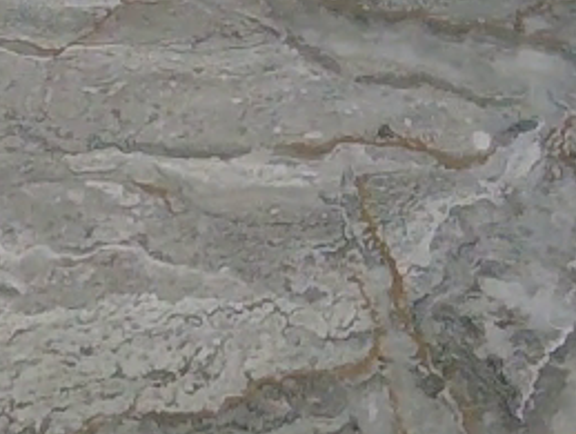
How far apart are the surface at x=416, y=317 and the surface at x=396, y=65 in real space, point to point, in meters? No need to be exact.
0.06 m
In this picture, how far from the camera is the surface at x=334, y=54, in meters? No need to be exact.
0.21 m
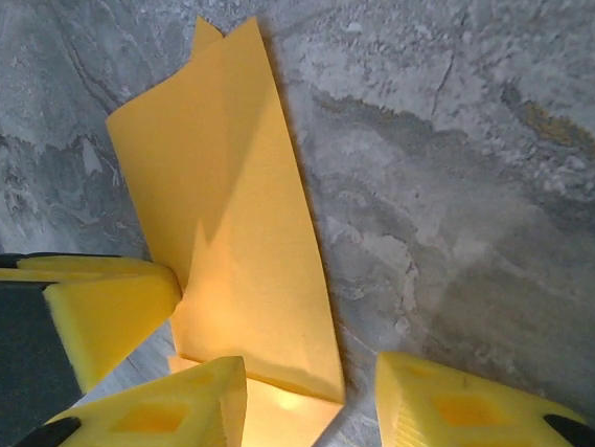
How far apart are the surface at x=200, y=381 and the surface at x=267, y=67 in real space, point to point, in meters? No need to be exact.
0.07 m
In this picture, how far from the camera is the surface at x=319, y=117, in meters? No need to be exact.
0.09 m
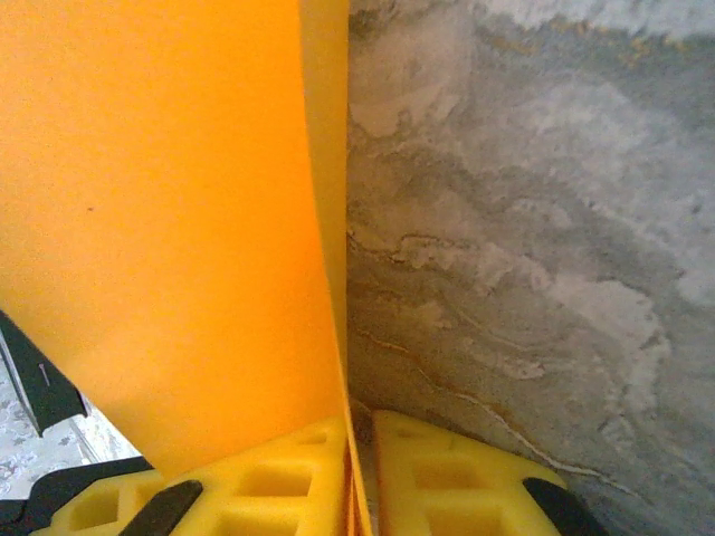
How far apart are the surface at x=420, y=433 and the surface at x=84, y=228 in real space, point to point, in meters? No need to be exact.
0.07 m
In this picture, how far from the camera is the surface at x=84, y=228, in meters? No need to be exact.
0.07 m
